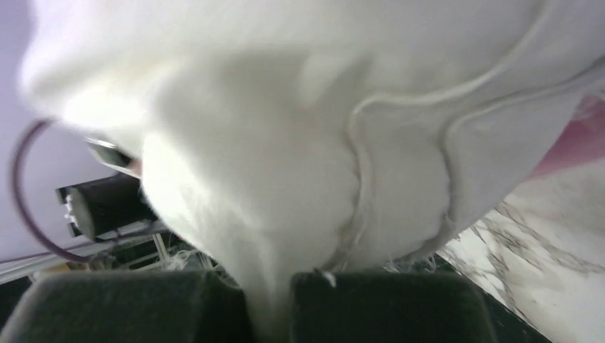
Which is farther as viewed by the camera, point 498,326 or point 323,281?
point 498,326

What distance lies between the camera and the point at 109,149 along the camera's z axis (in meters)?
0.263

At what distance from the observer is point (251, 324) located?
0.180 ft

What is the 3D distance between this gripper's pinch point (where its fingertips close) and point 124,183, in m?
0.255

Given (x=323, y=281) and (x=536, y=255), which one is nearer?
(x=323, y=281)

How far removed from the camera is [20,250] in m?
0.758

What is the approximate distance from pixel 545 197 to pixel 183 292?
25.2cm

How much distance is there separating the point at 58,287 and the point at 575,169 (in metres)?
0.252

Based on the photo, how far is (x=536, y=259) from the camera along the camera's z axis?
228mm

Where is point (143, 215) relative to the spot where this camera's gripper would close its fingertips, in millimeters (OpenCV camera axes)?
(-170, 27, 186)

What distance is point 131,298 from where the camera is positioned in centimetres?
3.2

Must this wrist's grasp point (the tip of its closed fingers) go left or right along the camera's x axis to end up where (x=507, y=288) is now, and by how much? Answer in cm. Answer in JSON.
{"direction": "right", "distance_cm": 17.5}

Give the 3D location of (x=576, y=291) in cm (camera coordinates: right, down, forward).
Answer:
(18.7, 8.1, 21.0)

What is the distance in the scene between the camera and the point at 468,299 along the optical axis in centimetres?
3.1

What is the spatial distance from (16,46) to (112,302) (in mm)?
808

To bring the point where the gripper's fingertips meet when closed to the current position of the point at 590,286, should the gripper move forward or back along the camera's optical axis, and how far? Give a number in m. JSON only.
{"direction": "forward", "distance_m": 0.052}

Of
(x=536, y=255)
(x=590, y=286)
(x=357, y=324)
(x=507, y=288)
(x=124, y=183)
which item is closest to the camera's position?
(x=357, y=324)

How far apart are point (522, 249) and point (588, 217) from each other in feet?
0.181

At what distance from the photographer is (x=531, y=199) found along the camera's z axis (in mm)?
219

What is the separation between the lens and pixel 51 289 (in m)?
0.033

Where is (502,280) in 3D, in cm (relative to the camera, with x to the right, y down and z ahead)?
(16.7, 9.0, 25.8)

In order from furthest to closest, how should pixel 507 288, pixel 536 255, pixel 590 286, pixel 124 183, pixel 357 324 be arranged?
1. pixel 124 183
2. pixel 507 288
3. pixel 536 255
4. pixel 590 286
5. pixel 357 324

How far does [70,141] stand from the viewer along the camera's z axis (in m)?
0.694

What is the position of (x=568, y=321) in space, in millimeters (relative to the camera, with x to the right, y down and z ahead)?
(190, 106, 220)

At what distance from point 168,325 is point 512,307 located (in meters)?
0.311

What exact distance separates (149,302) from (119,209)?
0.334 metres
